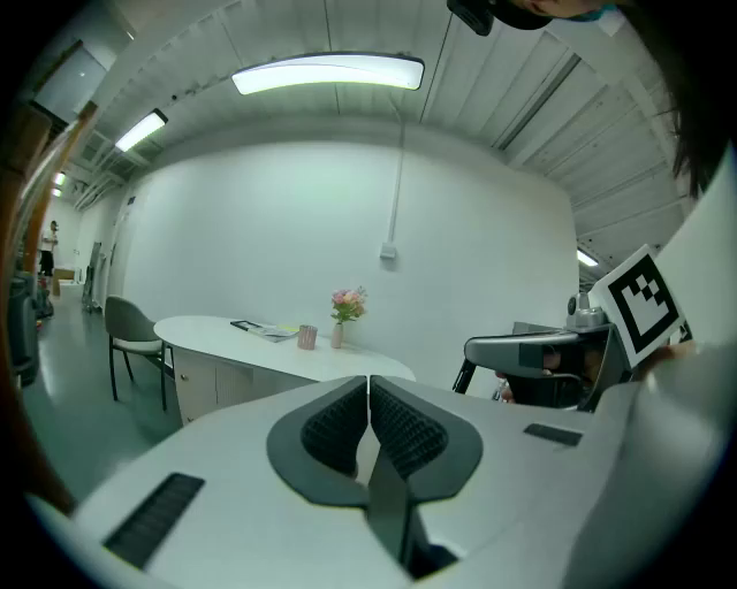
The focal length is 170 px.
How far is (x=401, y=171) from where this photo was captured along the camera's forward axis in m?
1.10

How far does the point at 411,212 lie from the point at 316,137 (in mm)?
1047

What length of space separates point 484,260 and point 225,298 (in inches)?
75.00

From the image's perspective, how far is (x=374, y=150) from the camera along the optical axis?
111.5 cm

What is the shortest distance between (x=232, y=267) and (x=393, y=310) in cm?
120.7

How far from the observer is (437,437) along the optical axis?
0.05m

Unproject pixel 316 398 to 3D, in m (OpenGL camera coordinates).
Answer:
(-0.026, -0.052, -0.076)

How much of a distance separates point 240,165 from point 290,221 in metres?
0.89

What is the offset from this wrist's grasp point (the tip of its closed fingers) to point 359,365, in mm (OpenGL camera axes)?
(-48, -263, -612)

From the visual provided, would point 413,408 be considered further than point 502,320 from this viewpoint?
No

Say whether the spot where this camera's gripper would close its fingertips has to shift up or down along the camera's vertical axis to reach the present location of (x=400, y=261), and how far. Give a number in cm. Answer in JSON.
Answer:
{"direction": "up", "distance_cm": 25.2}

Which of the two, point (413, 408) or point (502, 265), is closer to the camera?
point (413, 408)

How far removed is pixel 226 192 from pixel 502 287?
2336mm

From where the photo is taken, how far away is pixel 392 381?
0.10m

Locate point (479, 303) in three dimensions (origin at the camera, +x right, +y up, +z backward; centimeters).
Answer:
(75.5, -7.1, -107.1)

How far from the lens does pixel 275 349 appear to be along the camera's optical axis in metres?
0.70

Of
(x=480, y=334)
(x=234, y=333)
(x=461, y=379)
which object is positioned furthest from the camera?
(x=480, y=334)

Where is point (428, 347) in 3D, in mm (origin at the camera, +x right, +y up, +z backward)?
(386, -356, -1058)

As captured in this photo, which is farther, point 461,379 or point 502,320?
point 502,320

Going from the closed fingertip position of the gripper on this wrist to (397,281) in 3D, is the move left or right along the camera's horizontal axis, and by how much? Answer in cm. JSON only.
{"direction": "right", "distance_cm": 17.3}

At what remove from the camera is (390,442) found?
79 millimetres

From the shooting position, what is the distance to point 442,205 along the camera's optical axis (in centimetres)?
109.5

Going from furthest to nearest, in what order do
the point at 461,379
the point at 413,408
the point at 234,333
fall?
the point at 234,333, the point at 461,379, the point at 413,408

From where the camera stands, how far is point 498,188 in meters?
1.10

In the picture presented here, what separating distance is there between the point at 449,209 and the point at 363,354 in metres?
1.11

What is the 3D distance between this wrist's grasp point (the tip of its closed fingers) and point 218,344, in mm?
804

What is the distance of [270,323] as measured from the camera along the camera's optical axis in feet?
3.52
